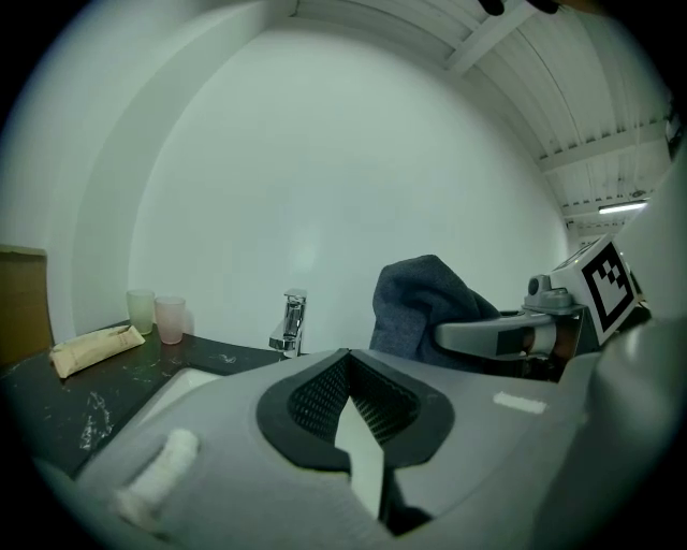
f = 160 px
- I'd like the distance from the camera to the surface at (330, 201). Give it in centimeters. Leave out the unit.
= 41.4
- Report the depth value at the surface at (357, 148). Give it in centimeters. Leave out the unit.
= 43.7
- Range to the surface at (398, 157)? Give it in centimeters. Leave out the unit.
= 47.7
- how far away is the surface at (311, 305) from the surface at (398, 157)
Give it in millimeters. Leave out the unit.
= 561
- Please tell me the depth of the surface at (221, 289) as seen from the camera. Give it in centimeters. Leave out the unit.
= 33.5
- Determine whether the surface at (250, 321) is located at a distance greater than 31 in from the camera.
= Nope.
